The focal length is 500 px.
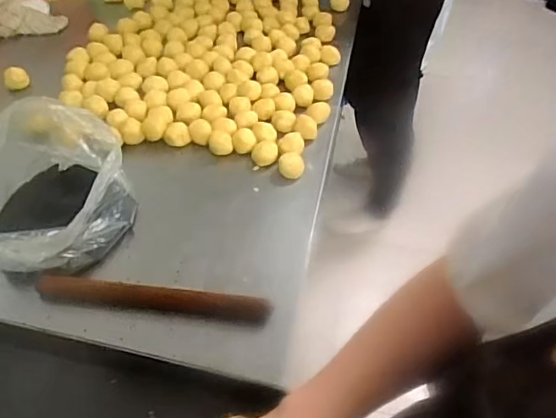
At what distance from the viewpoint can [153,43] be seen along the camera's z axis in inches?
39.08

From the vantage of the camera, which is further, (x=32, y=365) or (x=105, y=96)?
(x=105, y=96)

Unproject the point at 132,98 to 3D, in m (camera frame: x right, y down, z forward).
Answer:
(-0.253, -0.191, 0.871)

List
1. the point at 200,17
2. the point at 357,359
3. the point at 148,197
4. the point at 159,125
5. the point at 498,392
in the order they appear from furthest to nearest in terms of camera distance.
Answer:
the point at 200,17, the point at 159,125, the point at 148,197, the point at 357,359, the point at 498,392

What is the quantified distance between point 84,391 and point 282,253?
1.074 ft

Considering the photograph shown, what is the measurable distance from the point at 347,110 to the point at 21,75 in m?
1.03

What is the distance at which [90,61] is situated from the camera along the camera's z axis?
3.123 ft

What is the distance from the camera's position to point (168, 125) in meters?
0.83

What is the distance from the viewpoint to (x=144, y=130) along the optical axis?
82.4cm

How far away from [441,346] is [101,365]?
1.147ft

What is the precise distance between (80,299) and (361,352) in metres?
0.39

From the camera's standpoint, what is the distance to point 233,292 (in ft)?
2.21

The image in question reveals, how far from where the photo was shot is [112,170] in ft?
2.27

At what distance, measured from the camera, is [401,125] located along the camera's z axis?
1650 mm

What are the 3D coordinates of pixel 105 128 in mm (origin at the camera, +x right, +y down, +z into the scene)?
(-254, -118, 737)

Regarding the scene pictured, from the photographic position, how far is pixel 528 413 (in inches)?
9.57

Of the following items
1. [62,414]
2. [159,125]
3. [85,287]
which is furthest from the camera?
[159,125]

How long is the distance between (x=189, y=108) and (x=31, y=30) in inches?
17.56

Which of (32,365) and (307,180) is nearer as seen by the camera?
(32,365)

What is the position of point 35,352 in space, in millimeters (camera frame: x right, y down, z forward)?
(-260, 153, 538)

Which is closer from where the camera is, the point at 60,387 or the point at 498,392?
the point at 498,392

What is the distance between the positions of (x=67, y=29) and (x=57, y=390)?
87.8cm

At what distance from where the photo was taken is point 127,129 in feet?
2.69
